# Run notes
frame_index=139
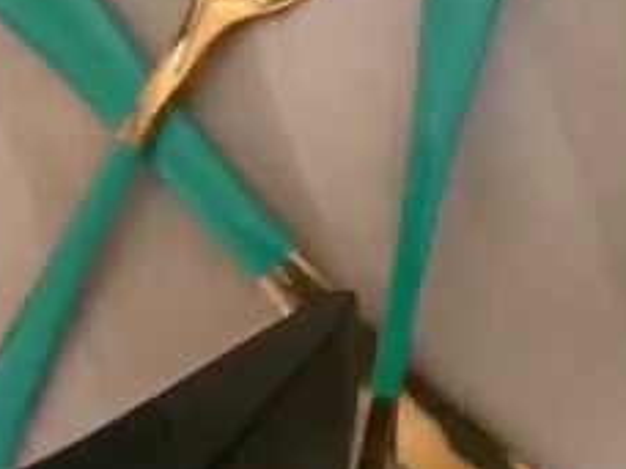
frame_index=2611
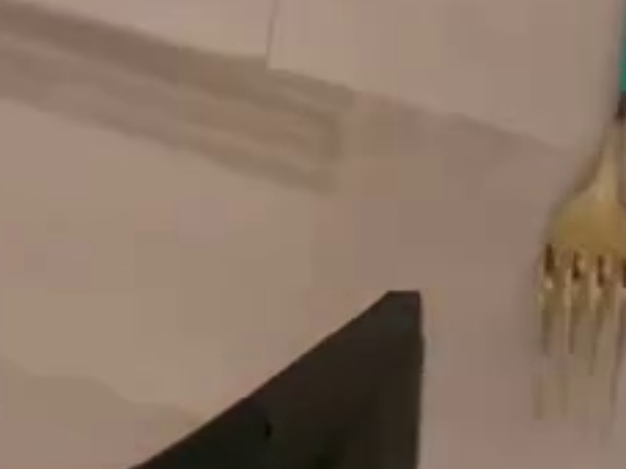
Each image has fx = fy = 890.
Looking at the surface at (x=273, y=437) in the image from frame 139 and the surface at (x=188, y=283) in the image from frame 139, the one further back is the surface at (x=188, y=283) in the image from frame 139.
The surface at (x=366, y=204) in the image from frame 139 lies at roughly 15.9cm from the camera.
